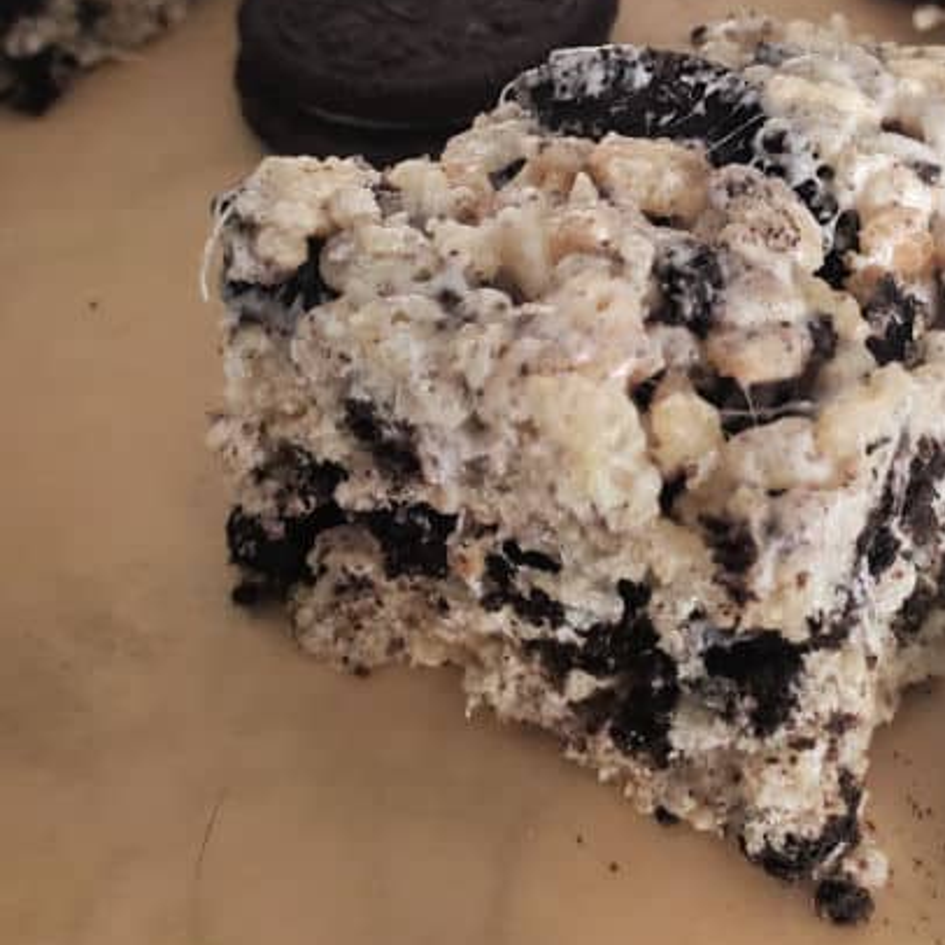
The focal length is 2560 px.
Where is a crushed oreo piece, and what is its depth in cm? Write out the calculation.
Position in the image: (669, 110)
Edge pixels: (529, 70), (836, 201)
Size in the image = √((836 − 529)² + (201 − 70)²) = 334 px
Actual size ≈ 3.0 cm
Distance = focal length × actual size / size in the image = 2560 × 3.0 / 334 = 23.0 cm
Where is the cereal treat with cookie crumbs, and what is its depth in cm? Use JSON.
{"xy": [683, 403], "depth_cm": 19.4}
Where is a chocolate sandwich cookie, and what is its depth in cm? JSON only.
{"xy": [410, 24], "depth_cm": 28.1}
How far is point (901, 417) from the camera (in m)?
0.198
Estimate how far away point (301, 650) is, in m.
0.222
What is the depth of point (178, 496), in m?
0.237
